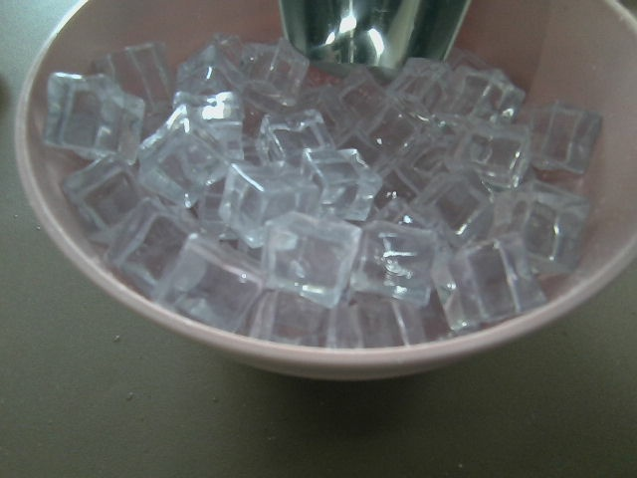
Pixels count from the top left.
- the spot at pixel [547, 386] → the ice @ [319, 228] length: 12 centimeters
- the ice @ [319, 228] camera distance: 15 centimeters
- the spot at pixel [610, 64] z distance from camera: 17 centimeters
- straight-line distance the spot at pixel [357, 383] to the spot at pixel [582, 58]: 16 centimeters
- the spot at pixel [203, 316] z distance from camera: 12 centimeters
